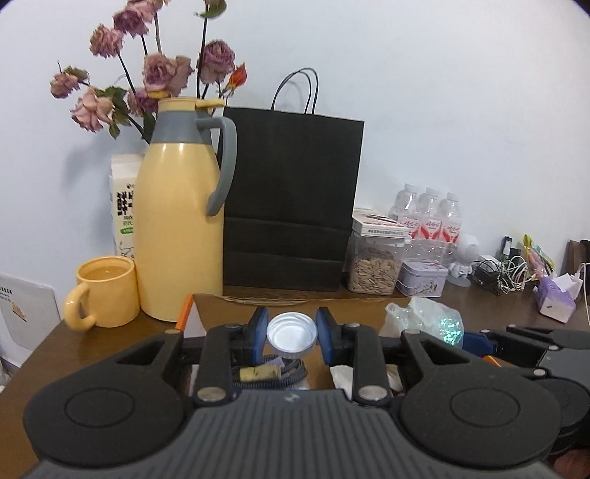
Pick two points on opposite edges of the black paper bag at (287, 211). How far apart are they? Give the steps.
Physical size ≈ 32.6 cm
Opposite edges: (283, 288), (294, 113)
Size in pixels = √((294 − 283)² + (288 − 113)²) = 175 px
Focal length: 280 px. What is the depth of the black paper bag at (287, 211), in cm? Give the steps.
Distance = focal length × physical size / size in pixels = 280 × 32.6 / 175 = 52.2 cm
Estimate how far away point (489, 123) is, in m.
0.566
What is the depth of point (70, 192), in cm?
53.4
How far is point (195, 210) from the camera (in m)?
0.338
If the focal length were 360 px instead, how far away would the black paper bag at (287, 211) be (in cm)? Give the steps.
Distance = focal length × physical size / size in pixels = 360 × 32.6 / 175 = 67.1 cm
